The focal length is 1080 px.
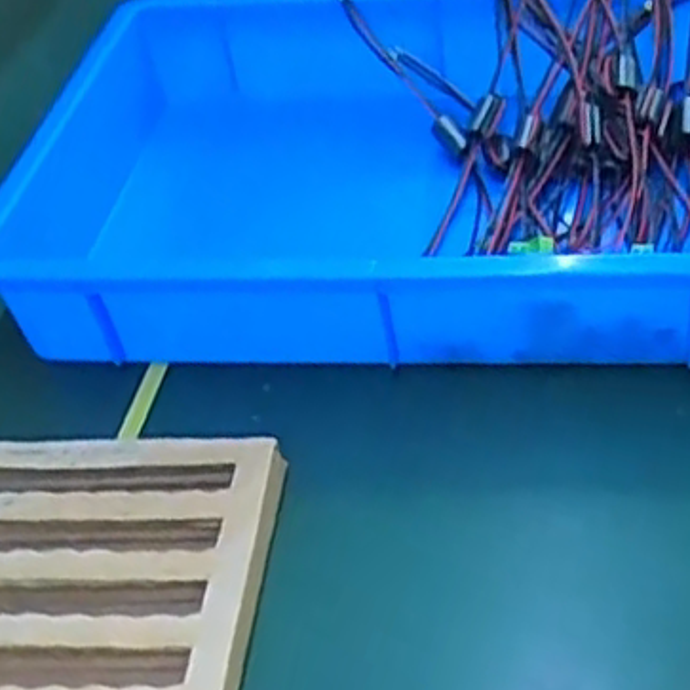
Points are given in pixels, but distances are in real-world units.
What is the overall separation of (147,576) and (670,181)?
34.2cm

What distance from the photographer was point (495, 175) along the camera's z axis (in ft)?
2.04

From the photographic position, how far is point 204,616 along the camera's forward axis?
44.3cm

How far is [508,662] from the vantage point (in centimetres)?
43.9

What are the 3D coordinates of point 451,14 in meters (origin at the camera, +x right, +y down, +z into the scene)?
(0.066, -0.204, 0.662)

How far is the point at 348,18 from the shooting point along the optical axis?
0.66 m

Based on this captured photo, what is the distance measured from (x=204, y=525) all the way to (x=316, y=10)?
0.35m

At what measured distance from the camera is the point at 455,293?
19.69 inches

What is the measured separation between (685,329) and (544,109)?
20.3cm

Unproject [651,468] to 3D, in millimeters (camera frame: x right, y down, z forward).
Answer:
(145, 59, 505)

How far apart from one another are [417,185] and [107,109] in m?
0.19

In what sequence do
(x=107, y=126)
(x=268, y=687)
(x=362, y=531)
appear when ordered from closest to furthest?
(x=268, y=687) → (x=362, y=531) → (x=107, y=126)

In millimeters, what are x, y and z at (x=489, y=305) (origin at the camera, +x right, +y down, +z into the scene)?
(68, -19, 506)

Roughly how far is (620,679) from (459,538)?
0.09 m

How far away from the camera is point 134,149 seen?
63.3cm

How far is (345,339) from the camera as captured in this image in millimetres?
539

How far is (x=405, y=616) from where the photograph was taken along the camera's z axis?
1.494ft

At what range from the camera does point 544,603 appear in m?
0.46

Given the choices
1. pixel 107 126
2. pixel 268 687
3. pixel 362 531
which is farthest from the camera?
pixel 107 126

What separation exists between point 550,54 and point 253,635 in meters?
0.38

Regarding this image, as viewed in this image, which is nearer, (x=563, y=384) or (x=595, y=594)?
(x=595, y=594)

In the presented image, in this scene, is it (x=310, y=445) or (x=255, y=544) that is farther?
(x=310, y=445)

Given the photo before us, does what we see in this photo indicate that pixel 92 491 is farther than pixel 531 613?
Yes
